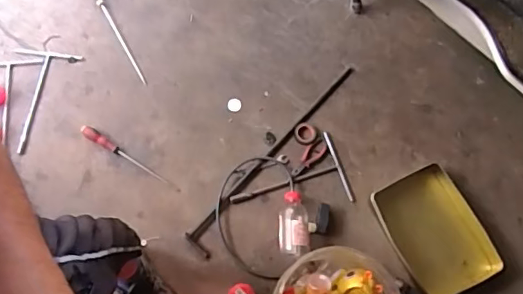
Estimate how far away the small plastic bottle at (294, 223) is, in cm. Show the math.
Edges: (294, 189), (294, 256)
Real size ≈ 16.7 cm
Size in the image = 256 − 189 = 67 px
Focal length ≈ 510 px
Distance from the camera = focal length × real size ÷ size in the image = 510 × 16.7 ÷ 67 = 127.1 cm
